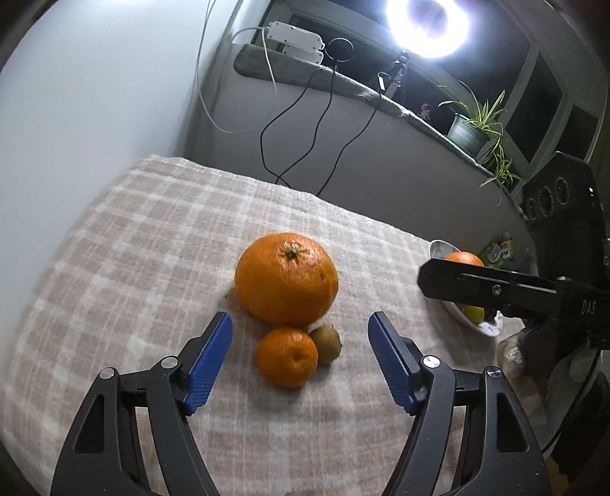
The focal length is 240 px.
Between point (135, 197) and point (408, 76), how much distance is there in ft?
4.57

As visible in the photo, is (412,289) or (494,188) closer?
(412,289)

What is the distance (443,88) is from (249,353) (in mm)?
1555

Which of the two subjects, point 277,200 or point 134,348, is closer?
point 134,348

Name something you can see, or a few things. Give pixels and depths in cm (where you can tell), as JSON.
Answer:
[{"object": "large orange", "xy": [286, 278], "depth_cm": 13.8}, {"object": "checked tablecloth", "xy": [152, 237], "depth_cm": 17.3}, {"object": "window panes", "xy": [541, 111]}, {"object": "white wall", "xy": [95, 95]}, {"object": "ring light", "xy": [426, 23]}]

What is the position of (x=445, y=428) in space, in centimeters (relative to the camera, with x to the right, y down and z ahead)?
(3.9, 4.7, 4.0)

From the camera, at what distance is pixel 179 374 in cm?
6.8

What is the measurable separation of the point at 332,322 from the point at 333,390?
0.190 ft

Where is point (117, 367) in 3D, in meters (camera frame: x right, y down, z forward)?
(-0.109, 0.067, 0.095)

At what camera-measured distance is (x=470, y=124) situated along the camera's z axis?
511 mm

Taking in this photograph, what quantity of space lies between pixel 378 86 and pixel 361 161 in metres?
0.21

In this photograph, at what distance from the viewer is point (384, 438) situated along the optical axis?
0.12 metres

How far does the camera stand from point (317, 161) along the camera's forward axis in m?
0.54

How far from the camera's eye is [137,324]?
0.12 m

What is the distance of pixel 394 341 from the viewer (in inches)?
3.37

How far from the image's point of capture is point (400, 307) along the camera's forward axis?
231 mm

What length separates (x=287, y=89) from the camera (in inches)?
16.32

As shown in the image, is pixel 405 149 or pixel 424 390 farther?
pixel 405 149
